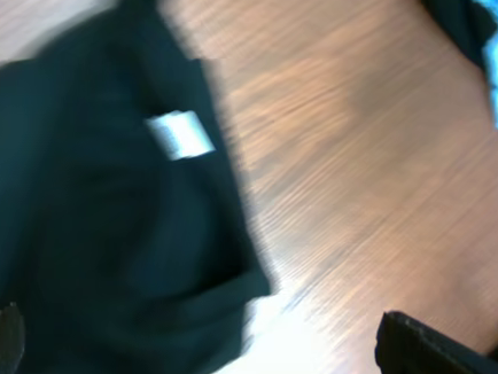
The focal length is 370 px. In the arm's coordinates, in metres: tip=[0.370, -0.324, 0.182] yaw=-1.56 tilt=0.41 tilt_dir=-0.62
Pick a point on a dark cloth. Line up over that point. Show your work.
Dark cloth: pixel (461, 17)
Spot straight below the gripper: (138, 207)
Gap right in the picture ≈ 0.270 m
Gap up in the picture ≈ 0.153 m
Picture right, in the arm's axes = (cos(yaw), sin(yaw)) = (cos(-1.56), sin(-1.56)) = (0.011, -1.000)
Picture up, in the arm's axes = (-sin(yaw), cos(yaw)) = (1.000, 0.011)
Move = gap right × picture right + gap up × picture up = 0.270 × (0.011, -1.000) + 0.153 × (1.000, 0.011) = (0.156, -0.268) m
New position = tip + move = (0.370, -0.324) + (0.156, -0.268) = (0.526, -0.592) m
Length of the move = √(0.156² + (-0.268)²) = 0.310 m
Lined up already (within 0.02 m)? 0.310 ≥ 0.02, so no
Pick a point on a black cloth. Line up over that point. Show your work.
Black cloth: pixel (94, 227)
Spot straight below the gripper: (138, 207)
Gap right in the picture ≈ -0.031 m
Gap up in the picture ≈ -0.014 m
Picture right, in the arm's axes = (cos(yaw), sin(yaw)) = (cos(-1.56), sin(-1.56)) = (0.011, -1.000)
Picture up, in the arm's axes = (-sin(yaw), cos(yaw)) = (1.000, 0.011)
Move = gap right × picture right + gap up × picture up = -0.031 × (0.011, -1.000) + (-0.014) × (1.000, 0.011) = (-0.014, 0.031) m
New position = tip + move = (0.370, -0.324) + (-0.014, 0.031) = (0.356, -0.293) m
Length of the move = √((-0.014)² + 0.031²) = 0.034 m
Lined up already (within 0.02 m)? 0.034 ≥ 0.02, so no
